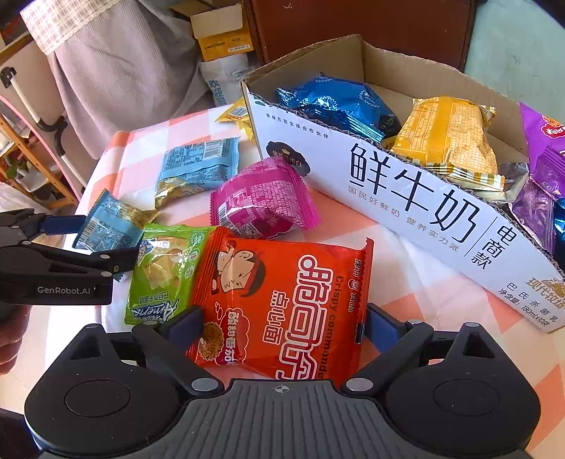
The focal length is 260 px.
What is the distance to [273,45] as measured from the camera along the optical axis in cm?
39.2

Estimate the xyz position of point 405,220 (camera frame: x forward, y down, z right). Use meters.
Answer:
(0.154, -0.015, 0.077)

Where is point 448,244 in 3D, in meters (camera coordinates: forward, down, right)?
(0.140, 0.000, 0.102)

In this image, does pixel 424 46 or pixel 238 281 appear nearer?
pixel 238 281

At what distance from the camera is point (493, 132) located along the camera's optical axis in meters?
0.20

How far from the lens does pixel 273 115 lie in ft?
0.53

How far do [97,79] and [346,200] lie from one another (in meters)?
0.61

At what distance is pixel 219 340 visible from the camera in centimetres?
13.1

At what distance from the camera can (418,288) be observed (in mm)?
154

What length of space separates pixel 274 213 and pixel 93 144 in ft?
2.28

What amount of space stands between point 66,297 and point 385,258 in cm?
19.7

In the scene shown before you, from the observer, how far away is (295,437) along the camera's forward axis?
0.04m

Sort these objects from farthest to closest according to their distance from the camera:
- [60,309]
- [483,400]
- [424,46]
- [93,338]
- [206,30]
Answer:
[206,30] → [424,46] → [60,309] → [93,338] → [483,400]

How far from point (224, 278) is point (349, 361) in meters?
0.08

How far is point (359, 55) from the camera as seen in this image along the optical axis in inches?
9.51

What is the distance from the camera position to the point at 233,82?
574 millimetres

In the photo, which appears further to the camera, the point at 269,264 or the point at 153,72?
the point at 153,72

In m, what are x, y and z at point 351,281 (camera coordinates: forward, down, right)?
(0.134, 0.019, 0.035)

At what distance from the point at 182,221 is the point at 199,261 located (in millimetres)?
64

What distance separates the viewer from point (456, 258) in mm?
143

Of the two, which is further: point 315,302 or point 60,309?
point 60,309

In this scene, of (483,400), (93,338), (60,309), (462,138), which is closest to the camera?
(483,400)

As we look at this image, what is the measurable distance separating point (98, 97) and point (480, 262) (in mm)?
711
